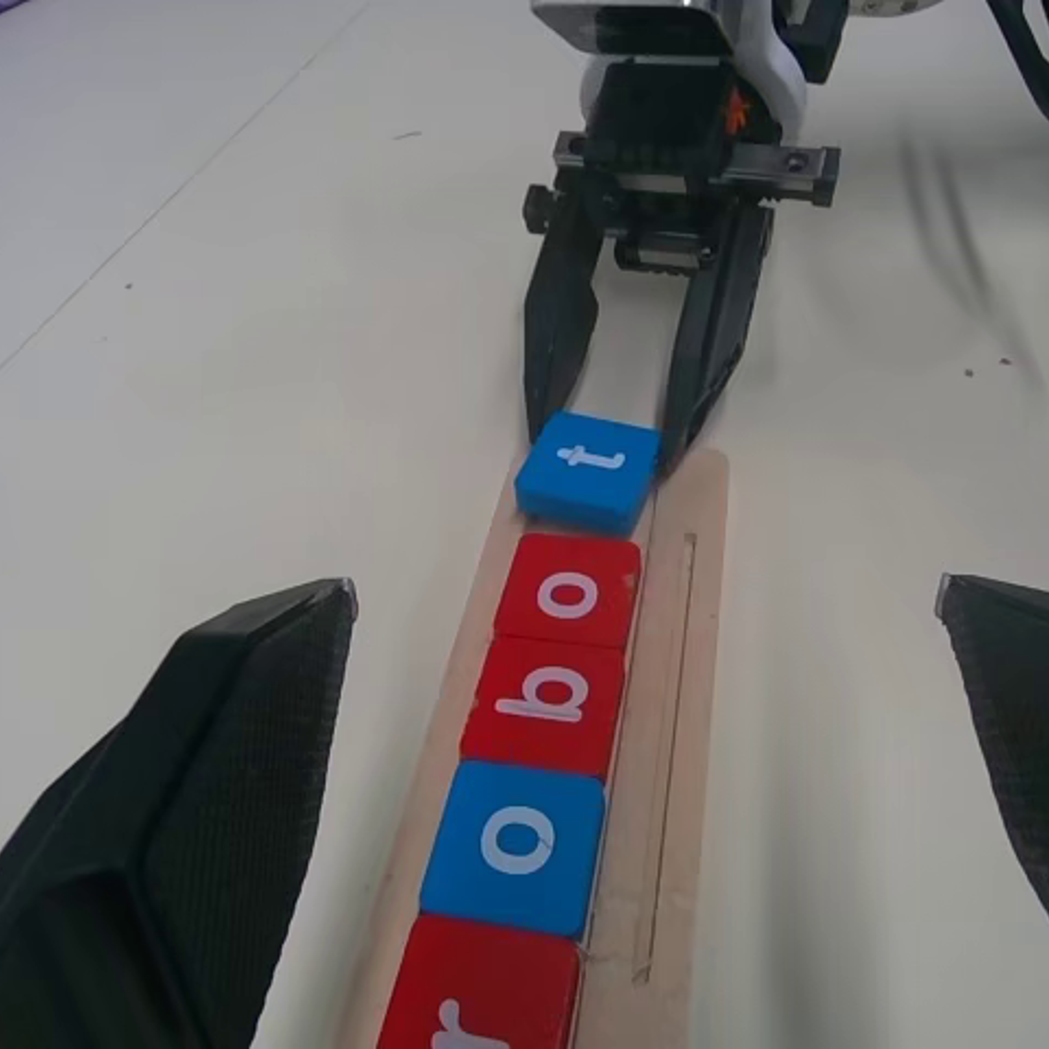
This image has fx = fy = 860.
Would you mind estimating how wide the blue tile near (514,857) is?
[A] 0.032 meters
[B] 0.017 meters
A
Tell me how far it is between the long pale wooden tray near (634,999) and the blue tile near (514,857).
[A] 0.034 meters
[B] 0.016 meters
A
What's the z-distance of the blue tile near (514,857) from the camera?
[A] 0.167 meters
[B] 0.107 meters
A
